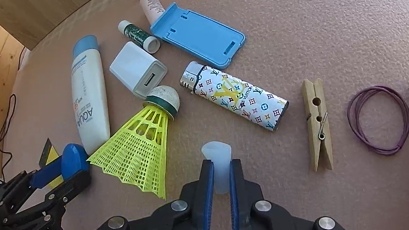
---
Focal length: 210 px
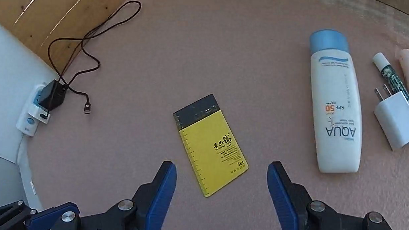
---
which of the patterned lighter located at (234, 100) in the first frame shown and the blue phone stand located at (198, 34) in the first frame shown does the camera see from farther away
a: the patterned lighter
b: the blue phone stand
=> b: the blue phone stand
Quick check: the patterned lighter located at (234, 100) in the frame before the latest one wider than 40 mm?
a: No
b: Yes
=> a: No
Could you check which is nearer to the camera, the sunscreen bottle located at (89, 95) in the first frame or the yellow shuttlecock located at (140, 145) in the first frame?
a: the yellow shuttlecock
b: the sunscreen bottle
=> a: the yellow shuttlecock
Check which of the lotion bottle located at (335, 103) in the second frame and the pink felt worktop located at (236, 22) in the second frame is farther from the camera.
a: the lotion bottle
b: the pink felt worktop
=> b: the pink felt worktop
